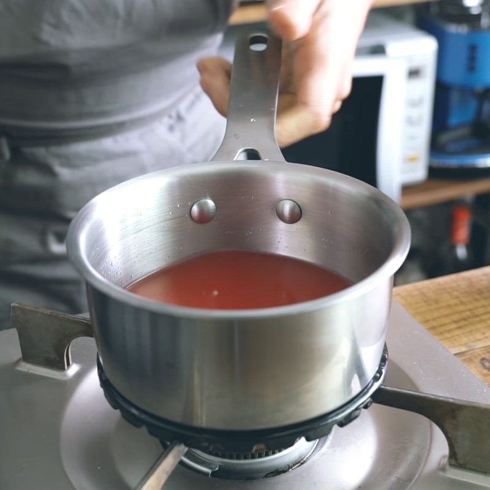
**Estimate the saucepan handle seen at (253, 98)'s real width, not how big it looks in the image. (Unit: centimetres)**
3.0 centimetres

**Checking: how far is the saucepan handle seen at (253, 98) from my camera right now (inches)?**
27.6 inches

